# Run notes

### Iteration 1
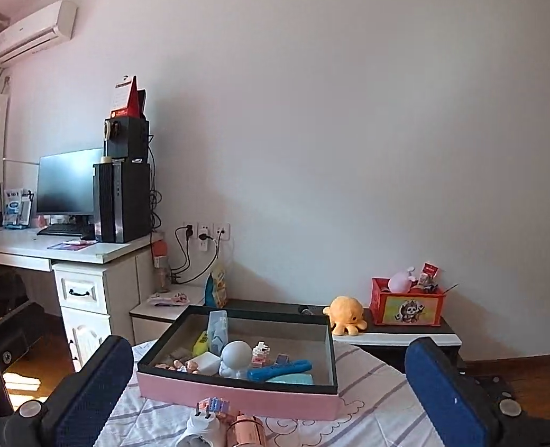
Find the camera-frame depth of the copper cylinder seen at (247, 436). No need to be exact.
Estimated at 0.3 m.
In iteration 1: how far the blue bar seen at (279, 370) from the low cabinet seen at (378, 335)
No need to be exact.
Looks like 1.0 m.

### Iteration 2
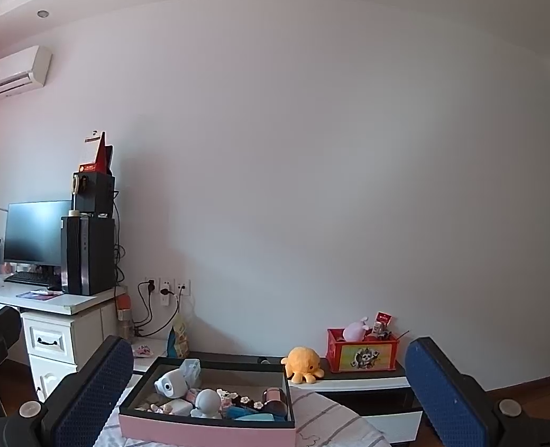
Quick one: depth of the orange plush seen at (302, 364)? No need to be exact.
Depth: 1.3 m.
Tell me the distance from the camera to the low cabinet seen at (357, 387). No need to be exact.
Looks like 1.3 m.
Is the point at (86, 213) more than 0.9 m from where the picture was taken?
yes
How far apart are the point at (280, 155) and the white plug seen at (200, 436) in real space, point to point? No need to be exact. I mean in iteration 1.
About 1.4 m.
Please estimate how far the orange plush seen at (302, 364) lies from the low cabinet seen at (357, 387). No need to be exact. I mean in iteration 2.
Just about 0.3 m.
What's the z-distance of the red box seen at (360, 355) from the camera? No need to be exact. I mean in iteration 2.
That's 1.4 m.
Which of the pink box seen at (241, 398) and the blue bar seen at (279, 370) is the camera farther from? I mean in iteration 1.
It's the blue bar.
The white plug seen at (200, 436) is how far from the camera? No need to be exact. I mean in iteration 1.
Estimated at 0.3 m.
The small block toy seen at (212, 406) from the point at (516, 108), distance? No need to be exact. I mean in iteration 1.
It comes to 2.0 m.
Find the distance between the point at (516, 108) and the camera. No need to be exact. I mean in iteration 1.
1.4 m from the camera.
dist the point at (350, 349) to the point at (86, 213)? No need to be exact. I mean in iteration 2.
Around 1.4 m, point to point.
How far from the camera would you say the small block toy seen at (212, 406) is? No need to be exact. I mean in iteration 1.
0.3 m.
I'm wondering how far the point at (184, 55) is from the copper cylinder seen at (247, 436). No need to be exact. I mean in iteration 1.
Estimated: 1.8 m.
